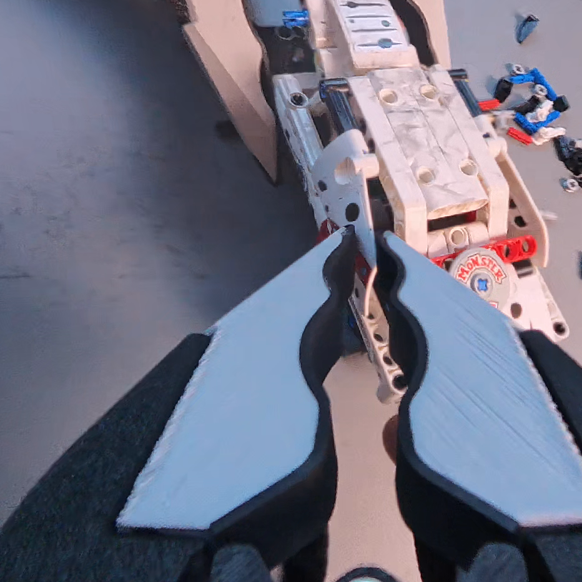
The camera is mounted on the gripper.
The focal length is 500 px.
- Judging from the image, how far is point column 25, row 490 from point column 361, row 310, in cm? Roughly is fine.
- 13 cm
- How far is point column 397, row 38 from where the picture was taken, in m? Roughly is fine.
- 0.18 m
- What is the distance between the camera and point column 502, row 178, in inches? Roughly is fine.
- 6 in
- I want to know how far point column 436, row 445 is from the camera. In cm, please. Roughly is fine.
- 7 cm
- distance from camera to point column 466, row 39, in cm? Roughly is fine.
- 29 cm
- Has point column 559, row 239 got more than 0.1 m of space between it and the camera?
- yes
